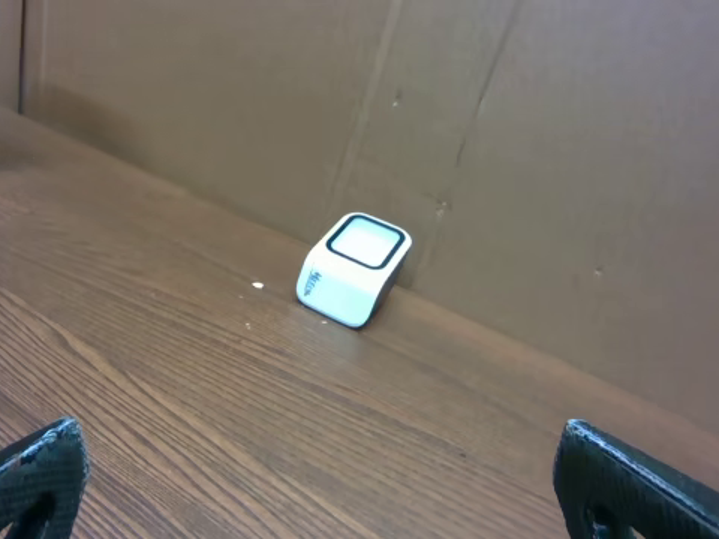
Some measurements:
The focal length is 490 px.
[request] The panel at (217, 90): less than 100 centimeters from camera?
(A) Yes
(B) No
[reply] (A)
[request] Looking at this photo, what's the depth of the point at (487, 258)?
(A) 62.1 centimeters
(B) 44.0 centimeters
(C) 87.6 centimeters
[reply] (A)
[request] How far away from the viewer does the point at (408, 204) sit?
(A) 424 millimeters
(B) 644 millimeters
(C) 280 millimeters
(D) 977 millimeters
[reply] (B)
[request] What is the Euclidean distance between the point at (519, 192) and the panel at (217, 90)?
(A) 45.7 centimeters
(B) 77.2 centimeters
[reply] (A)
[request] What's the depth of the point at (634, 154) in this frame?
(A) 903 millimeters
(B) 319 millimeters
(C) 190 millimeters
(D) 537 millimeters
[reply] (D)
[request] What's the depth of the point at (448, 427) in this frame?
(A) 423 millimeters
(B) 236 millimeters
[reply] (A)
